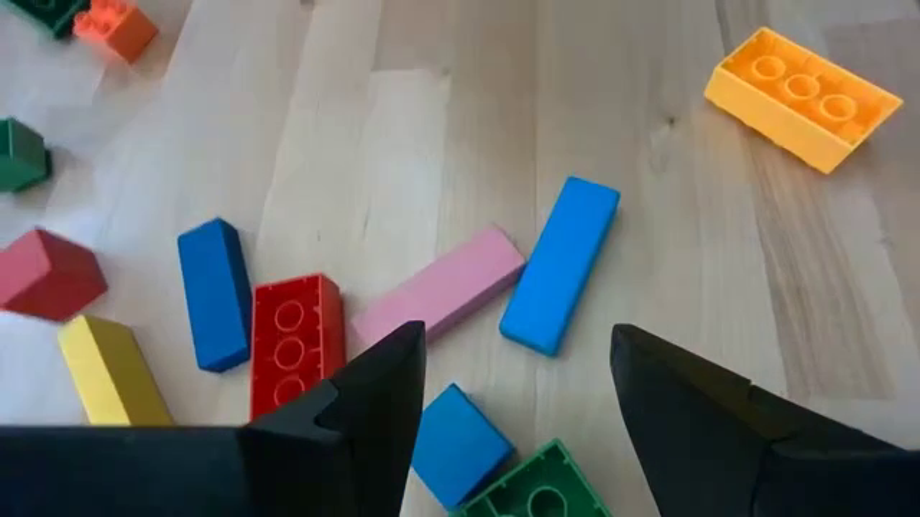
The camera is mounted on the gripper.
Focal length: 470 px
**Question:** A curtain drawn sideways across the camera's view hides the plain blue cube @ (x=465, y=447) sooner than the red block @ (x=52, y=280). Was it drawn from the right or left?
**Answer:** Right

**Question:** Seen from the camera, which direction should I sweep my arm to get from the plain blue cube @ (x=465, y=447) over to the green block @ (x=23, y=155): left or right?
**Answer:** Left

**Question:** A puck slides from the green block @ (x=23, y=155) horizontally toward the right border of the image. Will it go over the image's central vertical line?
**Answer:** Yes

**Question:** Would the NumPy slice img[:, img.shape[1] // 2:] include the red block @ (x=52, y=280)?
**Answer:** No

